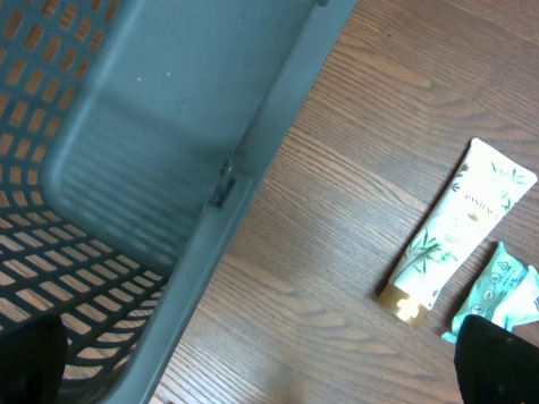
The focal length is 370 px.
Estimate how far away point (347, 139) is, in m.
0.428
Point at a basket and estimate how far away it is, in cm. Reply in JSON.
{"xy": [93, 112], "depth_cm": 46.4}
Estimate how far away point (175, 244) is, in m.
0.446
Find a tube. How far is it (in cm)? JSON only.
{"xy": [493, 182], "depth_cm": 39.1}
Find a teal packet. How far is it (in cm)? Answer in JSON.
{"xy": [515, 296], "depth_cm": 36.6}
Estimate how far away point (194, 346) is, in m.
0.443
